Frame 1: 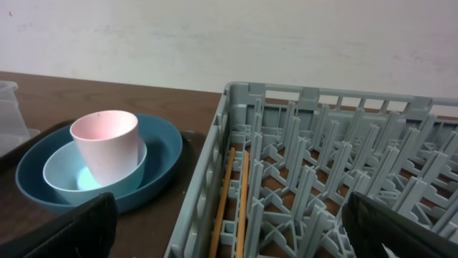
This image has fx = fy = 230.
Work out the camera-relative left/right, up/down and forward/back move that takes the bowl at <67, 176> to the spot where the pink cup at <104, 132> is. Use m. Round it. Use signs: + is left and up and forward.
-0.04, 0.06, 0.01
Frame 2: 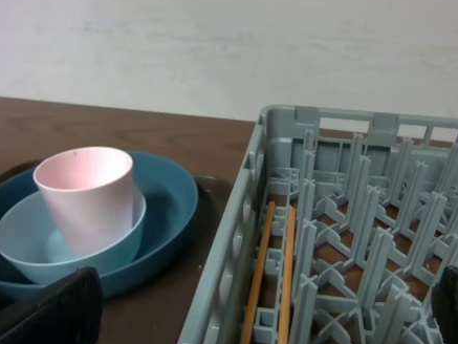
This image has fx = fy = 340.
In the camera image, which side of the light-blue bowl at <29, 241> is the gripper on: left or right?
right
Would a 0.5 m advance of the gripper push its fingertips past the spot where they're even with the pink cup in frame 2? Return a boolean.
True
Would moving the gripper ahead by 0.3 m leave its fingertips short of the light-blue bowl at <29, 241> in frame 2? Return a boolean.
False
